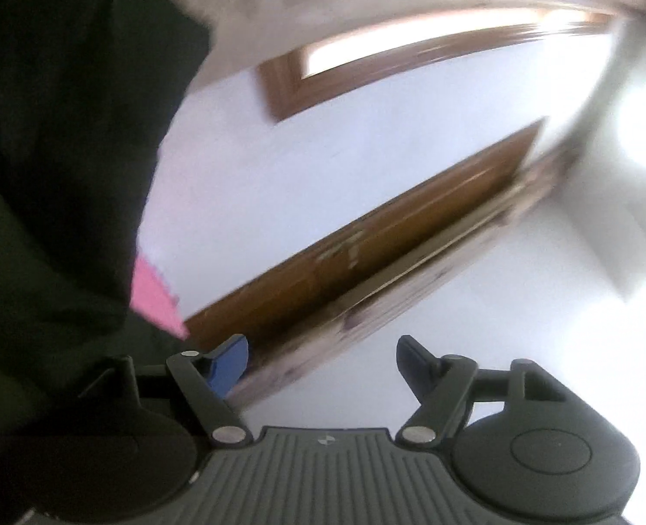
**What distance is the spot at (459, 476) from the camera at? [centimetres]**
4.4

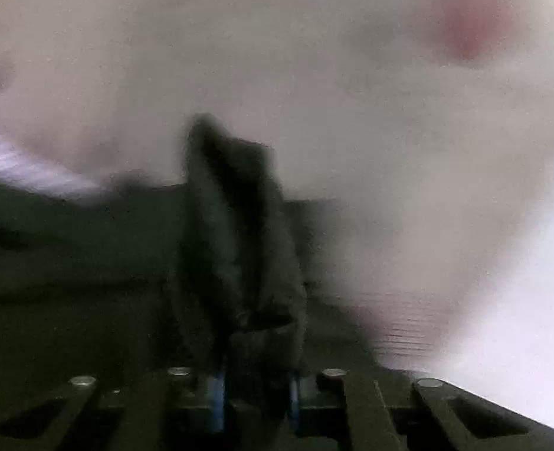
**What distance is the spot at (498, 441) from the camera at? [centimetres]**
6.1

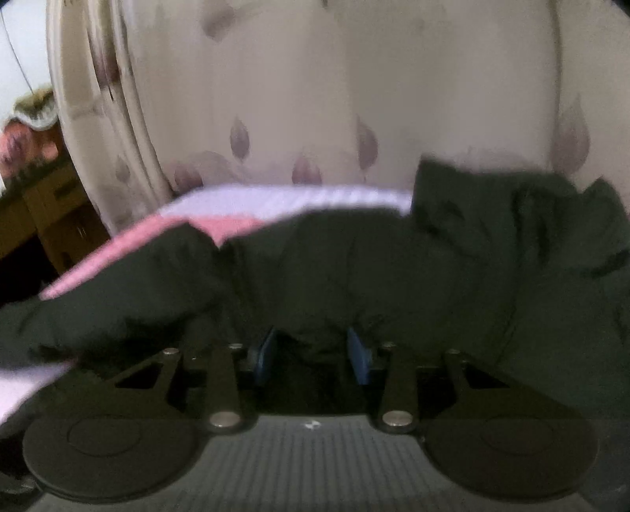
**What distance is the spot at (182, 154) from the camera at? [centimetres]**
54.8

